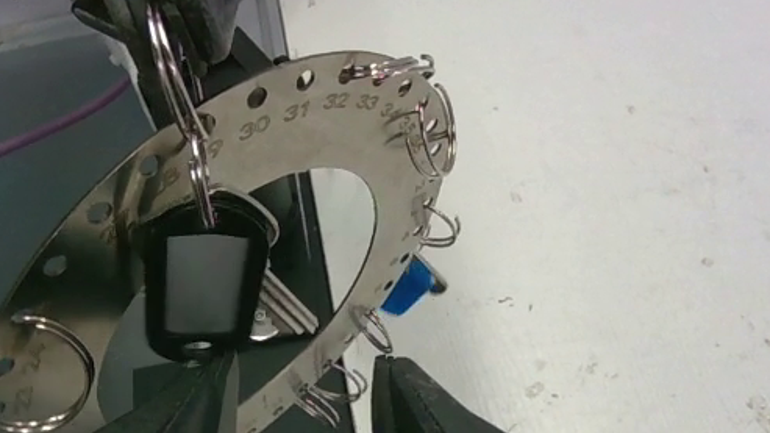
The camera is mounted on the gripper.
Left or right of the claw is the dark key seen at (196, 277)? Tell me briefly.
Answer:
Relative to my fingers, the dark key seen at (196, 277) is on my left.
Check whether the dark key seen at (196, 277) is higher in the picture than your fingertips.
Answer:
Yes.
